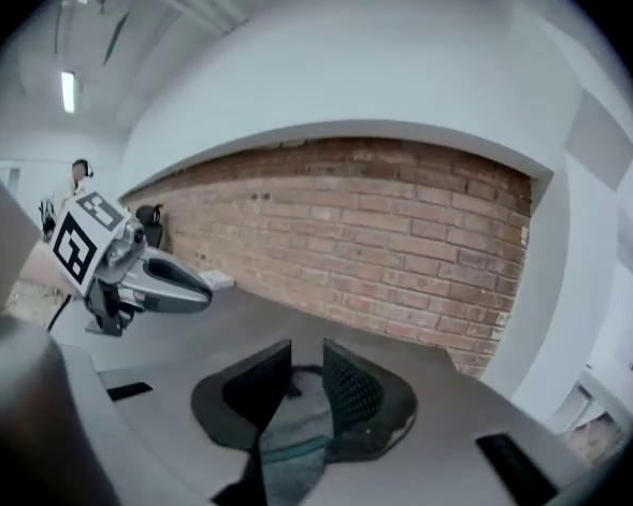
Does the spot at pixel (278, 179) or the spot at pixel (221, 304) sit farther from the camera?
The spot at pixel (278, 179) is further.
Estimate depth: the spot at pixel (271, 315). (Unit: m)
The spot at pixel (271, 315) sits about 0.554 metres away.
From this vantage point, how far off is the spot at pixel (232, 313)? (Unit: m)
Close to 0.511 metres.
